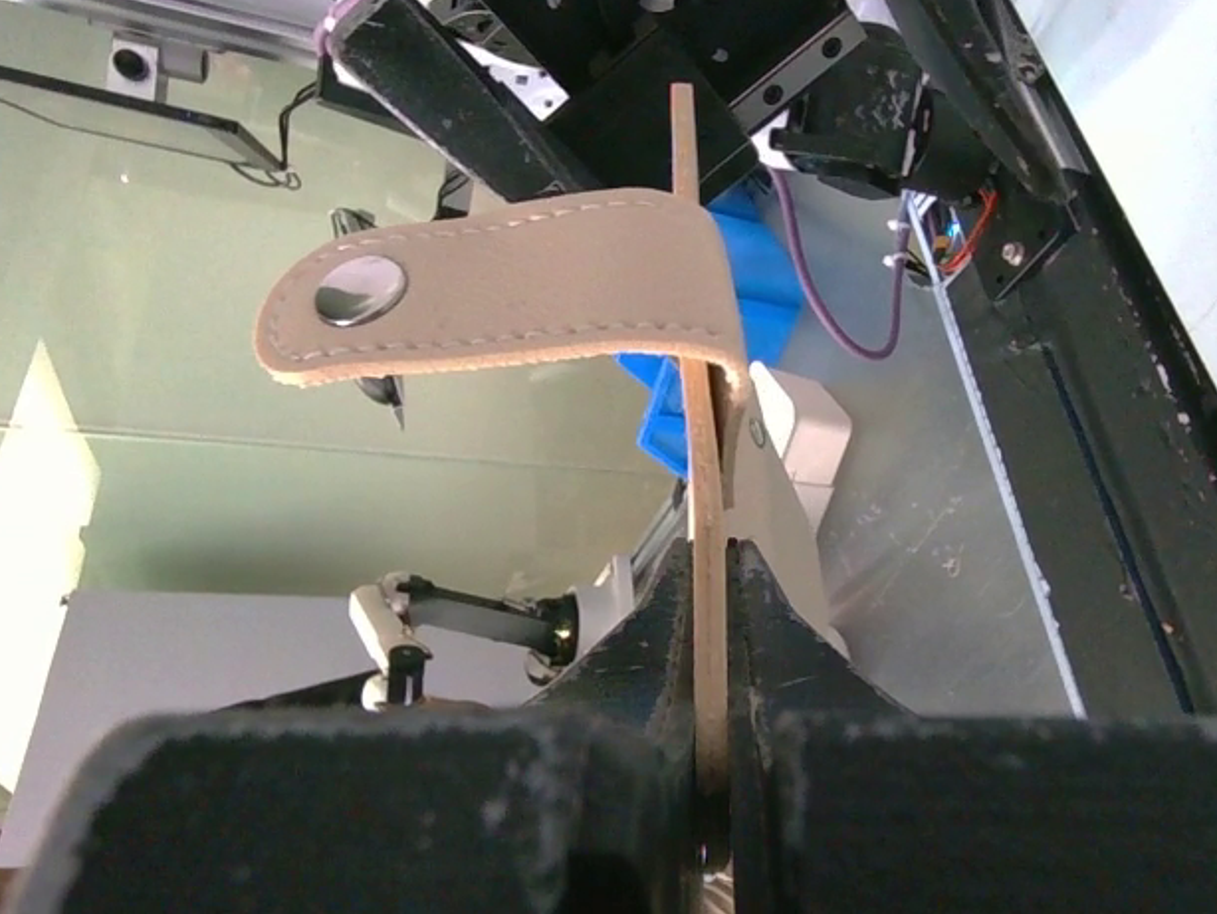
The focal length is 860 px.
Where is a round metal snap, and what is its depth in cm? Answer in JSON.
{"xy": [361, 288], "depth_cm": 11.2}
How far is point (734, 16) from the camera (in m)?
0.227
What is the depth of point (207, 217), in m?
1.267
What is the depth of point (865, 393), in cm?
68.2
